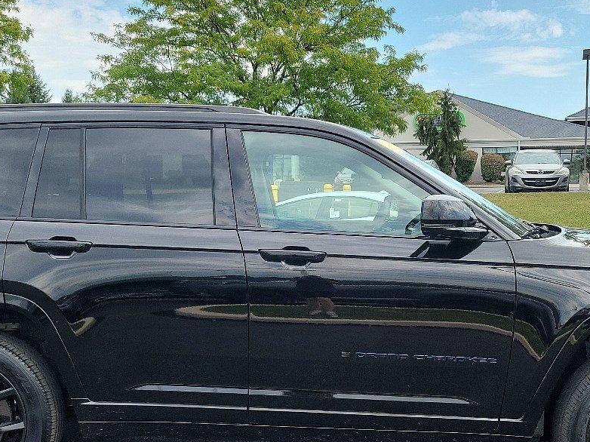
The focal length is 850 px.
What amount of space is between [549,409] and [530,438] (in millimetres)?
187

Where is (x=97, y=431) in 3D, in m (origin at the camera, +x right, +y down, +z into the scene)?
(-0.98, 1.04, 4.13)

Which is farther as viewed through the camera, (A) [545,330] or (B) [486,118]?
(B) [486,118]

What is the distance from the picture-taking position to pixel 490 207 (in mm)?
4265

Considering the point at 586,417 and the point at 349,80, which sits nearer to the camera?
the point at 586,417

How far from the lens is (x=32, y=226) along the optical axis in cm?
412

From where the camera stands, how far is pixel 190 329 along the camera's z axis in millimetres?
3998

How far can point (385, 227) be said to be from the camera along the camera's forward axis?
13.4ft

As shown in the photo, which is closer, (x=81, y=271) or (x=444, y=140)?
(x=81, y=271)

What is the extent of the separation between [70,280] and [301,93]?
22.9 meters

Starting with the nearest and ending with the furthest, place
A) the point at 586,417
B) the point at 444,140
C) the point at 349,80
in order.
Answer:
the point at 586,417, the point at 349,80, the point at 444,140

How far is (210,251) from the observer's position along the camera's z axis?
13.2ft

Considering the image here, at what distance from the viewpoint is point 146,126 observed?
4.29 m

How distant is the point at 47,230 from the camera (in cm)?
411

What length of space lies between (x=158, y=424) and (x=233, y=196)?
45.9 inches

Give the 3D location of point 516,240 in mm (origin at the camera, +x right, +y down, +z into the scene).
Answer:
(1035, 94, 4021)

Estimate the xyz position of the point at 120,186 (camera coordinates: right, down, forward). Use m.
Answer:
(-0.85, -0.16, 4.19)

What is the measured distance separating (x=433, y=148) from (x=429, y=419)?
4731 cm

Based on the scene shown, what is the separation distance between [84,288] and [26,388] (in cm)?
56

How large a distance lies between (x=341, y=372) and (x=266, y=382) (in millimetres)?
361

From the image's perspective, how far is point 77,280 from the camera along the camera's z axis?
402 centimetres

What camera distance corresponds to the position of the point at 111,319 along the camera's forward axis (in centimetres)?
401

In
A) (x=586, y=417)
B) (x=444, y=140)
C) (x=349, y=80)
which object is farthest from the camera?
(x=444, y=140)
